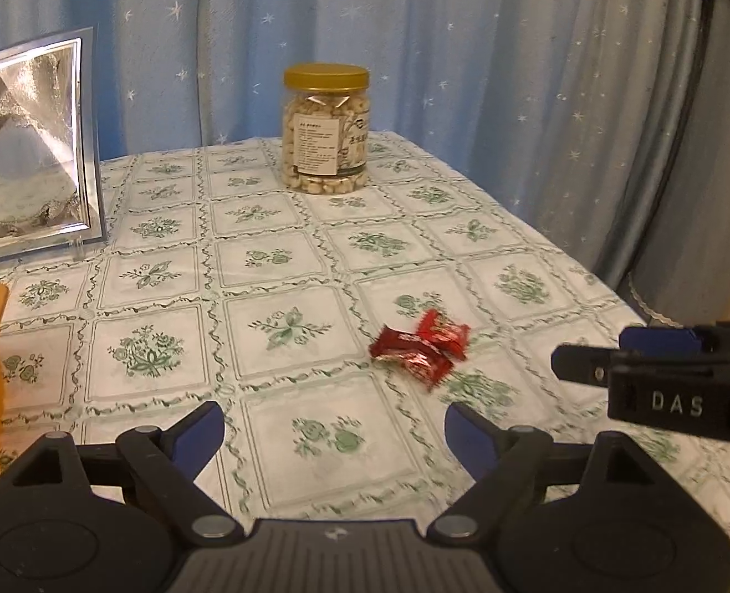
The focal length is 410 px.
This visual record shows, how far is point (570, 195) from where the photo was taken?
3.569 feet

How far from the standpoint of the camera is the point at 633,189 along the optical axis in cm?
102.5

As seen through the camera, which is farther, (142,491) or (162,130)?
(162,130)

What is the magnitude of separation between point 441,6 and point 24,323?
82.4 centimetres

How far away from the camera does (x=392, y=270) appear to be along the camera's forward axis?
34.2cm

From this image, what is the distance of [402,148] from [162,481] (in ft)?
2.030

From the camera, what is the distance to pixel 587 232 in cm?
112.3

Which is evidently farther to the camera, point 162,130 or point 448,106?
point 448,106

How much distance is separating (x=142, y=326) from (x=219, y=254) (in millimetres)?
101

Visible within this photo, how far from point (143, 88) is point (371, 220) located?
0.417 meters

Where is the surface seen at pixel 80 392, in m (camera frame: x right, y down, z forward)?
(-0.177, 0.060, 0.209)

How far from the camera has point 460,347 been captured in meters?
0.268

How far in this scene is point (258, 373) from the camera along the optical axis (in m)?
0.245

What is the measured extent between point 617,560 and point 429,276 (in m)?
0.300

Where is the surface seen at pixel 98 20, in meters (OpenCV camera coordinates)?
(-0.416, -0.453, 0.450)

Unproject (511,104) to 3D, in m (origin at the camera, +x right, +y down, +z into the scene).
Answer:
(0.311, -0.401, 0.762)

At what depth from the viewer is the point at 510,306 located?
1.061ft

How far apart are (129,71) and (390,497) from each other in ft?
2.061

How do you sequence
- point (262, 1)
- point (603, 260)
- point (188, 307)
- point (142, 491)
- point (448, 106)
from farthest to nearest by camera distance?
point (603, 260) > point (448, 106) > point (262, 1) > point (188, 307) > point (142, 491)

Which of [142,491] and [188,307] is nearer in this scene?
[142,491]

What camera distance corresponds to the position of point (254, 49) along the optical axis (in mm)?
584

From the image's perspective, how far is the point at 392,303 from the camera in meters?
0.311

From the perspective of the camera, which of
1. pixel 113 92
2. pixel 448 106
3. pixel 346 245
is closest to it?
pixel 346 245
